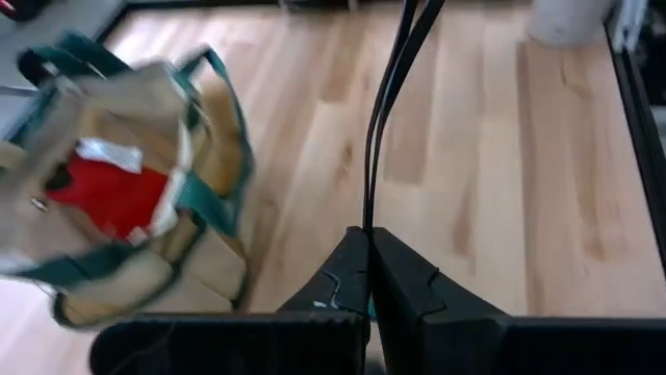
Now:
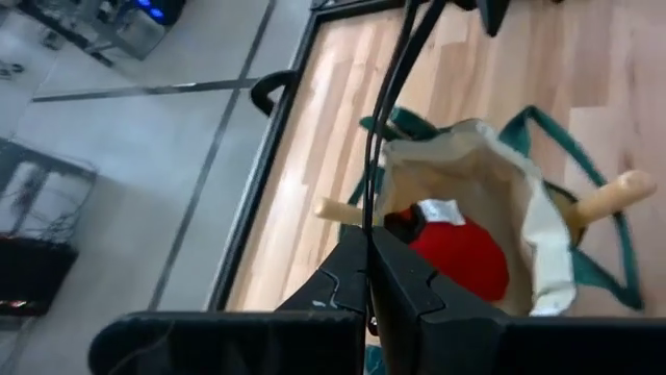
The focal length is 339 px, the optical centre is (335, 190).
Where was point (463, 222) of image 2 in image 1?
[139, 169]
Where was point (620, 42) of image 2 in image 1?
[363, 55]
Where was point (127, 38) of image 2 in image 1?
out of view
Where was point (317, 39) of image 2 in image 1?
[123, 23]
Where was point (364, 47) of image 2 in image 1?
[165, 36]
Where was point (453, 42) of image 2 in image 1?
[242, 40]
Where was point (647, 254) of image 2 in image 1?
[344, 226]
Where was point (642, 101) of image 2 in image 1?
[367, 101]
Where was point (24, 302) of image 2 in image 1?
out of view
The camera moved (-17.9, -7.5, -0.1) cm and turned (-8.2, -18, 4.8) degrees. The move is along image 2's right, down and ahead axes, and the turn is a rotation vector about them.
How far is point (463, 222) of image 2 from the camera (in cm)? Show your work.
Same point in image 1: (139, 169)
Lens distortion: small
With the camera's turn undone = (139, 169) rotated by (8.2, 18, -4.8) degrees = (258, 135)
Disparity in x = 258 - 463 = -205 px
Pixels from centre = 258 - 335 = -77 px
Depth = (focal length · move right - pixels from centre · move ahead) / disparity = (339 · (-17.9) - (-77) · (-0.1)) / (-205) = (-6068.1 - 7.7) / (-205) = -6075.8 / (-205) = 29.6 cm
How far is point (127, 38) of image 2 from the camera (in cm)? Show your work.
Same point in image 1: out of view, so can't triangulate
Depth by eye ≈ 326.0 cm
